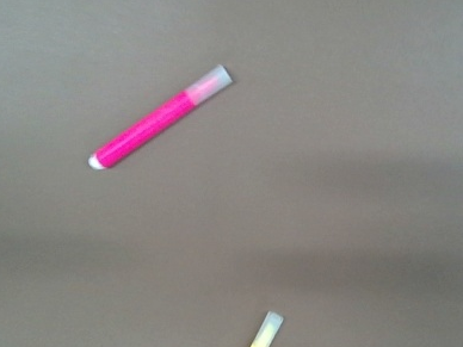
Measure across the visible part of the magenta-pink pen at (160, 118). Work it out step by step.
Actual size: about 13.7 cm
Endpoints: (92, 166), (227, 72)
Apparent size = sqrt((227 - 92)^2 + (166 - 72)^2) = 165 px
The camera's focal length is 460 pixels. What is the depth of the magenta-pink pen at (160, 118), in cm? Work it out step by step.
Distance = focal length * actual size / apparent size = 460 * 13.7 / 165 = 38.2 cm
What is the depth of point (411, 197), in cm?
40.3
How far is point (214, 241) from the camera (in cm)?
40.9
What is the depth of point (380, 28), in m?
0.367
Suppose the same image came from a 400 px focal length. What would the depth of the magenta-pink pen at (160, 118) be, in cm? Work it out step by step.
Distance = focal length * actual size / apparent size = 400 * 13.7 / 165 = 33.2 cm
